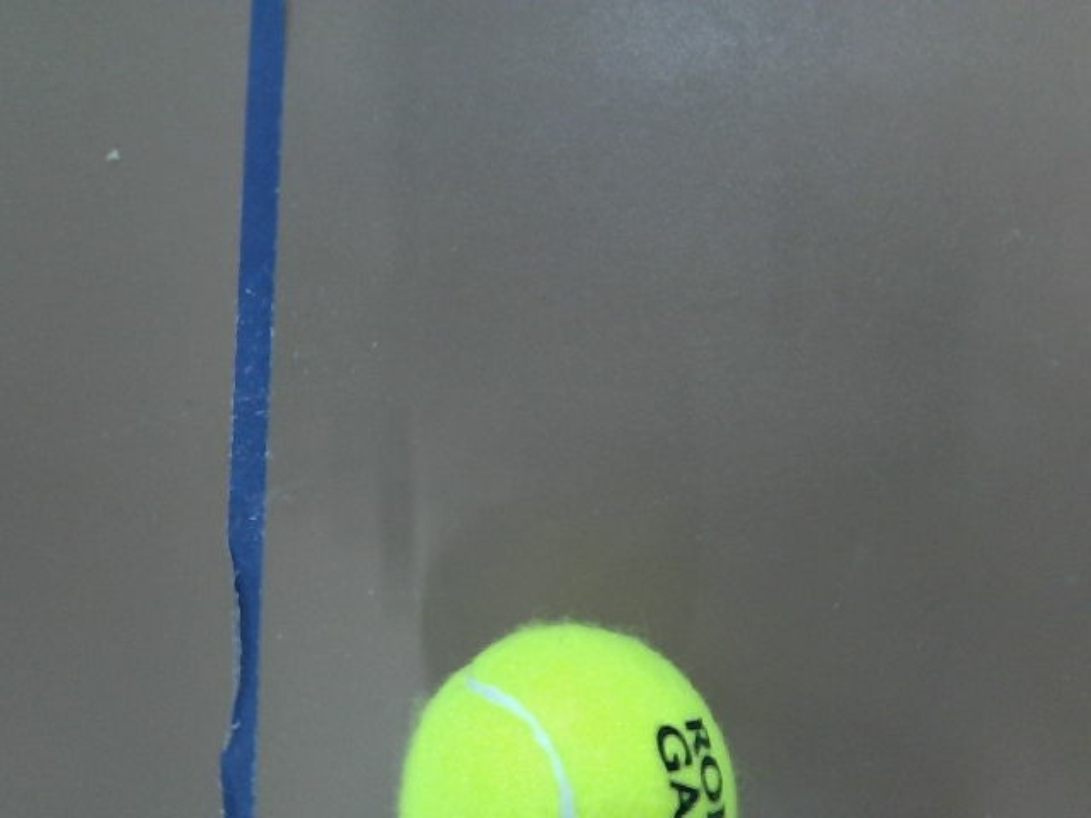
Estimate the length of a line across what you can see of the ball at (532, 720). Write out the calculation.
Physical size ≈ 6.1 cm
Opposite edges: (420, 720), (713, 720)
Apparent size = 713 - 420 = 293 px
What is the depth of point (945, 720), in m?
0.192
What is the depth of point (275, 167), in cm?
20.5
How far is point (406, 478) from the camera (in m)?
0.204
